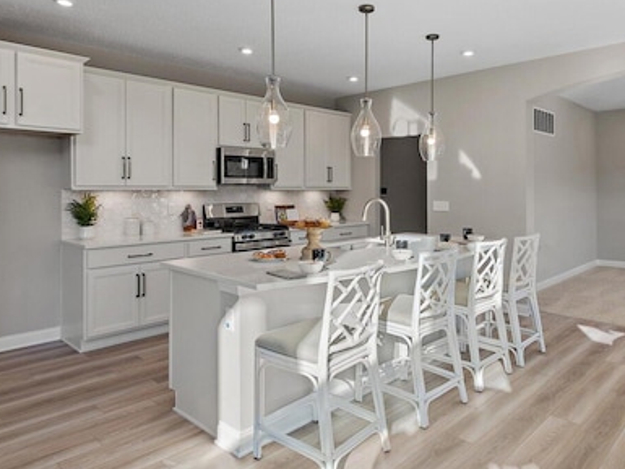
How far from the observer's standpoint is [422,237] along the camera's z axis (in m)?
3.80

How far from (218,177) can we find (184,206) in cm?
48

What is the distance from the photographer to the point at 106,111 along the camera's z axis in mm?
4355

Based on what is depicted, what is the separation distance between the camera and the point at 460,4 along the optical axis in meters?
3.35

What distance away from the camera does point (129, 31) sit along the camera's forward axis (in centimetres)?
410

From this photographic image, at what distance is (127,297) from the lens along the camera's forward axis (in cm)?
432

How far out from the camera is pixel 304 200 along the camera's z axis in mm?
6441

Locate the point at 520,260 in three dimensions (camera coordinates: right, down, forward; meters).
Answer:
(1.73, 0.21, 3.94)

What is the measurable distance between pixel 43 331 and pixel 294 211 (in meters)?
2.96

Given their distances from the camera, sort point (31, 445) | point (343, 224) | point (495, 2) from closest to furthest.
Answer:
point (31, 445), point (495, 2), point (343, 224)

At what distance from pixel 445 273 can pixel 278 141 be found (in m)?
1.36

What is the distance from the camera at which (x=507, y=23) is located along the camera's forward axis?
3.72 metres

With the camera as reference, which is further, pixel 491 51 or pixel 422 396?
pixel 491 51

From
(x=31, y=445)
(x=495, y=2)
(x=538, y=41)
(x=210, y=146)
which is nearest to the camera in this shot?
(x=31, y=445)

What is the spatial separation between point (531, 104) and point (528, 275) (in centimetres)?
217

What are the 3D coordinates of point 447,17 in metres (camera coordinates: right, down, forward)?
(1.06, -1.71, 3.61)

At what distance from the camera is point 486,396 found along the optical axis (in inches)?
125

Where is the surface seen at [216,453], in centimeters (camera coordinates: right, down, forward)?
(-48, 111, 260)

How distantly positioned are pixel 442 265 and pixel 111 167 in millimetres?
3096

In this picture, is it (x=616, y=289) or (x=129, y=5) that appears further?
(x=616, y=289)

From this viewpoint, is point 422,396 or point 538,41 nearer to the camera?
point 422,396

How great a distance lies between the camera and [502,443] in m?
2.60

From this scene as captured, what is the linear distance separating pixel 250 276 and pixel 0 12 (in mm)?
3025
